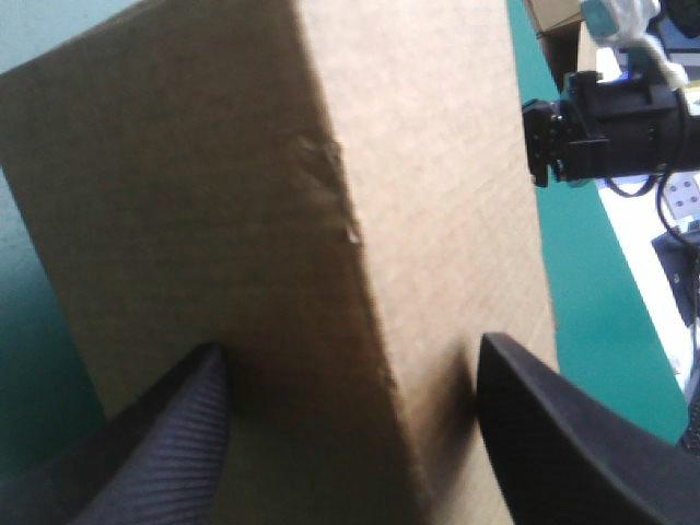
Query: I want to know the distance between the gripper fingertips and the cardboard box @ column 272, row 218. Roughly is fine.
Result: The gap is 4 cm.
